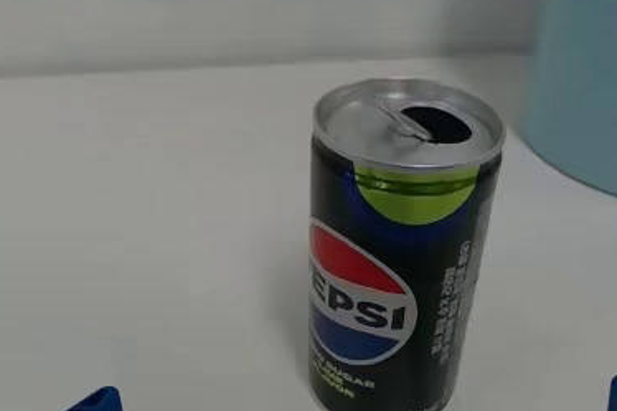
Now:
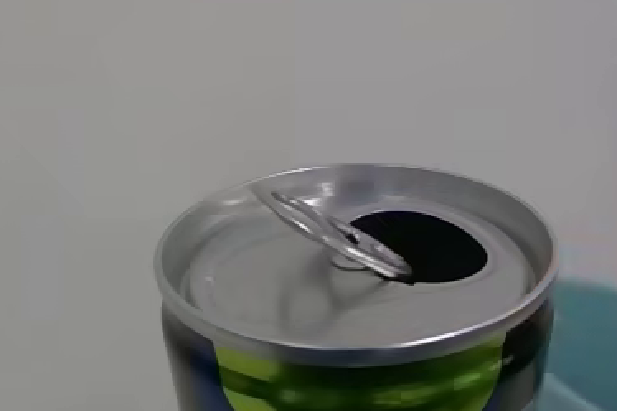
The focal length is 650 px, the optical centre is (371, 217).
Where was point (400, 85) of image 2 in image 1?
out of view
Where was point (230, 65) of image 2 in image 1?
out of view
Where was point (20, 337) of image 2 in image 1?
out of view
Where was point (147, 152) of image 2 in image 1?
out of view
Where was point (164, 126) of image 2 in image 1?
out of view
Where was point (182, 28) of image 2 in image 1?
out of view
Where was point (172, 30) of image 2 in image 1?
out of view
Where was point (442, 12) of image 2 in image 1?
out of view
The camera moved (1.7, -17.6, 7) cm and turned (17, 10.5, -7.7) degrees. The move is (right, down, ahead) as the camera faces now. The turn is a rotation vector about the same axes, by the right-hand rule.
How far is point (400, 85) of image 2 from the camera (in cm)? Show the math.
Match in image 1: out of view, so can't triangulate
Depth by eye ≈ 35.3 cm
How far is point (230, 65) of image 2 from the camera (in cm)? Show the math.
Match in image 1: out of view, so can't triangulate
Depth by eye ≈ 32.2 cm
